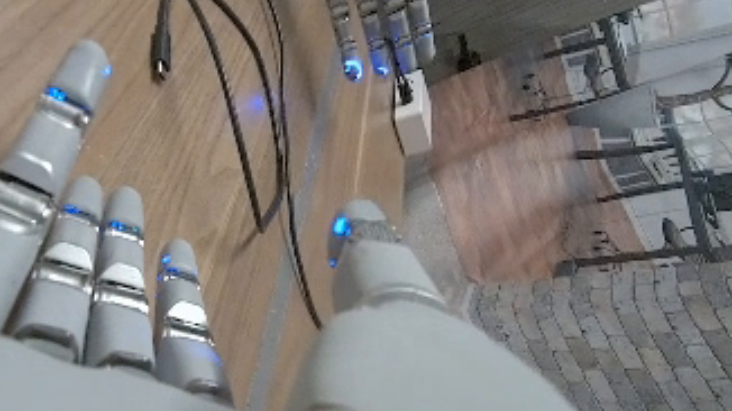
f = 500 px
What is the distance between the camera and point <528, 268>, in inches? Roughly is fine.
28 inches.
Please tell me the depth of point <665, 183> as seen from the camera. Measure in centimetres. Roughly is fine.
78 centimetres.
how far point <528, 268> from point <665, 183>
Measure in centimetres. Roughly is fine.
20 centimetres.
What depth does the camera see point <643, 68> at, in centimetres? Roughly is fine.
98 centimetres.
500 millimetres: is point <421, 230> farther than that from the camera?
Yes.
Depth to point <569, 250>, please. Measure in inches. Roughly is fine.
29 inches.
